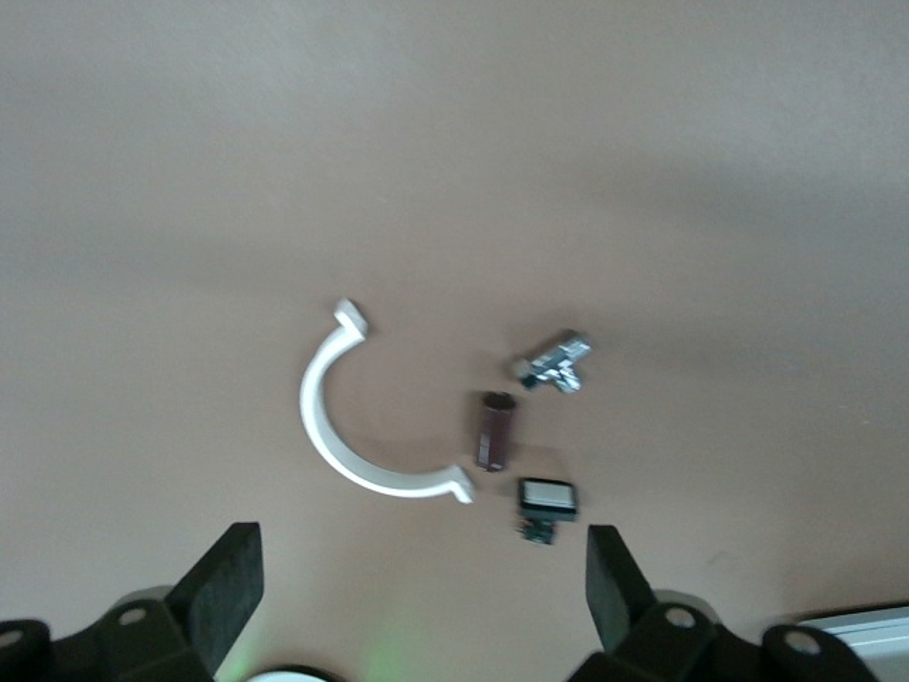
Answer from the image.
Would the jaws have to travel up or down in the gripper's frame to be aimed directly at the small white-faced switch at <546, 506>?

Down.

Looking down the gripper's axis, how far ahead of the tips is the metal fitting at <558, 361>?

26.2 centimetres.

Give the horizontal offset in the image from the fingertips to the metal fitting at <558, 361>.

Right: 8.6 centimetres.

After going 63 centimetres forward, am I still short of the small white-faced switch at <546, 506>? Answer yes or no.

No.

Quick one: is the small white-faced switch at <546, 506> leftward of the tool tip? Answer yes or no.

No.

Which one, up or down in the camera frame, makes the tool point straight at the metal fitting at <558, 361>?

Up.

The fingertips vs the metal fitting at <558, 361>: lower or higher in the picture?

Lower.

